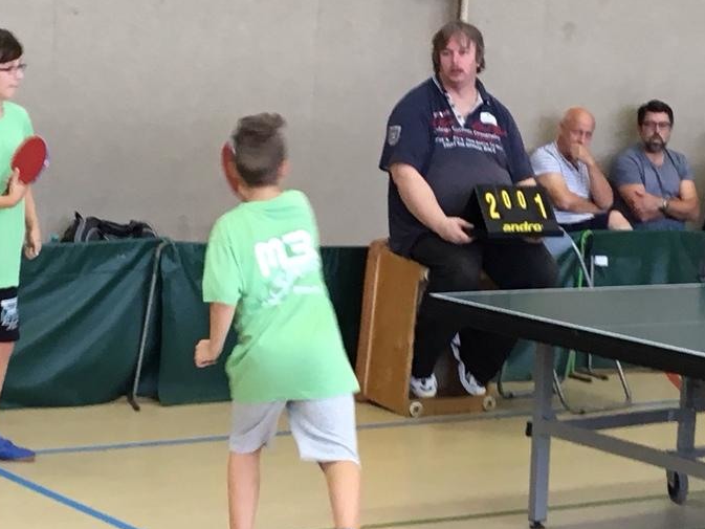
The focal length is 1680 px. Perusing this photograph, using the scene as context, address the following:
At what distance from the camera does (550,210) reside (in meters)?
7.99

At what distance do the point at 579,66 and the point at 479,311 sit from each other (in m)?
5.65

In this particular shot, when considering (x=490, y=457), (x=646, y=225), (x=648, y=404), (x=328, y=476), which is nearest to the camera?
(x=328, y=476)

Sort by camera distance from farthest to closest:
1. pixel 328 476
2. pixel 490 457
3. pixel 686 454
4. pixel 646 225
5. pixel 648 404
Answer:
pixel 646 225 → pixel 648 404 → pixel 490 457 → pixel 686 454 → pixel 328 476

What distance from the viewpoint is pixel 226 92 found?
9.95m

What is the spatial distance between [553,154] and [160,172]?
242 centimetres

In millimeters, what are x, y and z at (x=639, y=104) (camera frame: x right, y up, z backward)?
(1952, 1090, -11455)

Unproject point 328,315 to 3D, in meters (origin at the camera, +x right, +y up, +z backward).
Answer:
(-0.07, -0.15, -5.03)

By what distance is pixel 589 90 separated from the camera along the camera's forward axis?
11.2 metres

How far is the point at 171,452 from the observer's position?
7141 mm

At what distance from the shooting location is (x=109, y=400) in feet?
26.6

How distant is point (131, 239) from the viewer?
8182 millimetres

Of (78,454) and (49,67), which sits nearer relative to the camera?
(78,454)

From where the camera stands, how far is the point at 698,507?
6.55 metres

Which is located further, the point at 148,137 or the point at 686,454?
the point at 148,137

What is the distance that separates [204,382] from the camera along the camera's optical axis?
8239 millimetres

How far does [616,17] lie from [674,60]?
1.91ft

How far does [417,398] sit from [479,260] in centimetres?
76

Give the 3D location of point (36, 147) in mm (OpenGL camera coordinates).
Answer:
(-1204, 447, -6400)

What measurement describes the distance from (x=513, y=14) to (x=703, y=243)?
2.14m

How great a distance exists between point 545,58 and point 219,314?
6.60 m

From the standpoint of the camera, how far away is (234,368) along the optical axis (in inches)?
197
